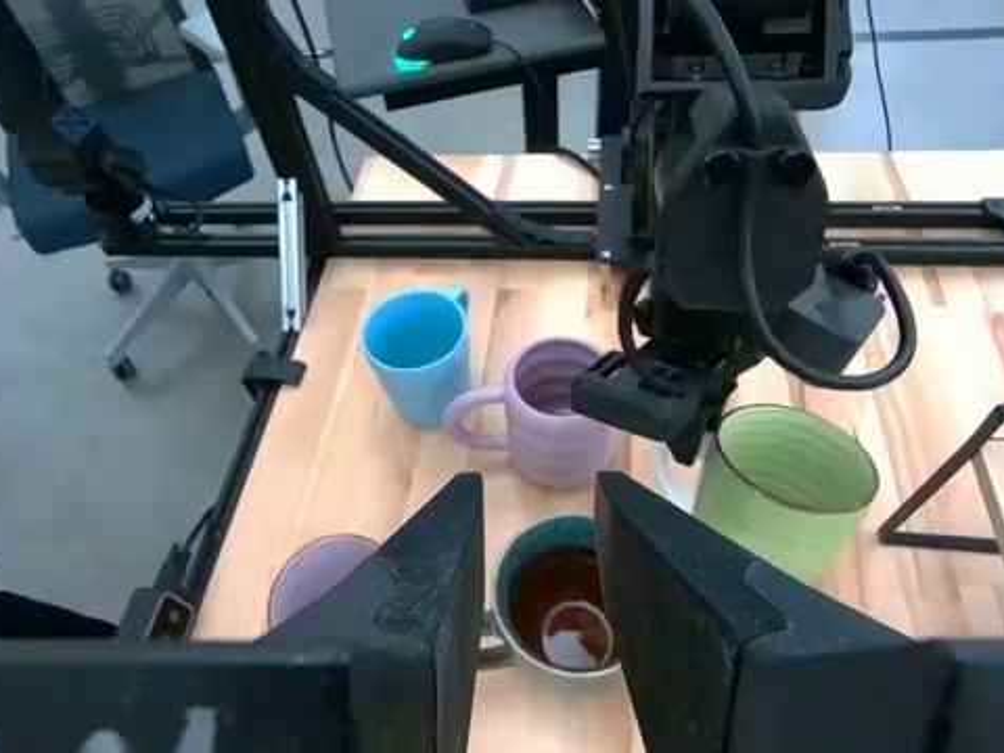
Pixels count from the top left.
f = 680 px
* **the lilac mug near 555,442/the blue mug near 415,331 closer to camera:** the lilac mug
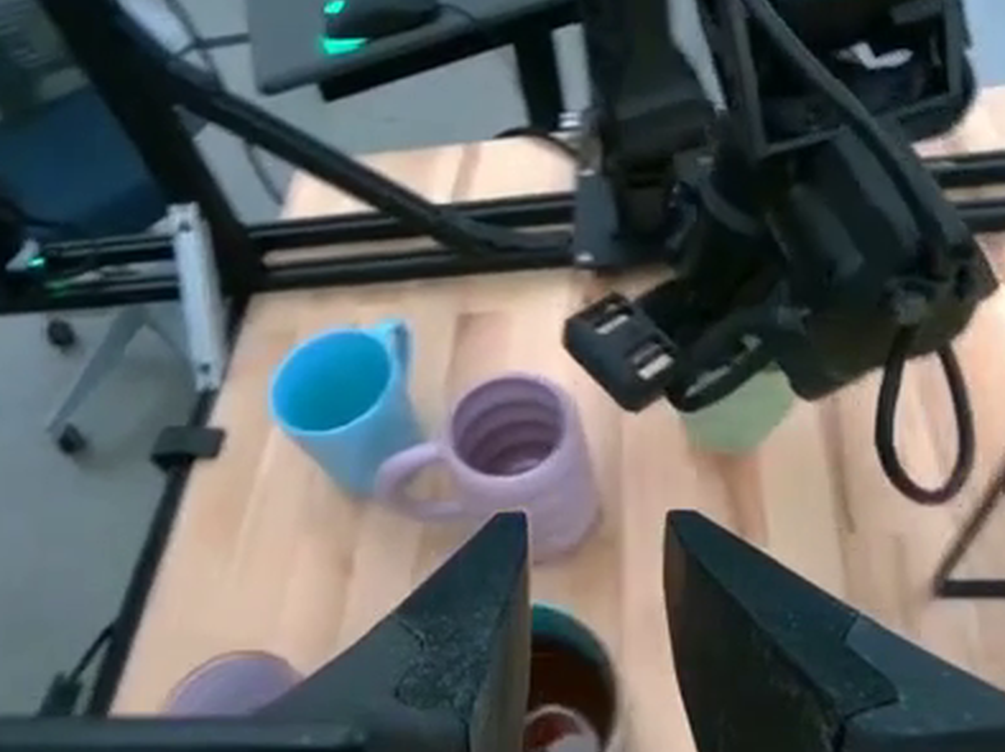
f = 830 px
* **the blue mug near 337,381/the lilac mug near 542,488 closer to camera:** the lilac mug
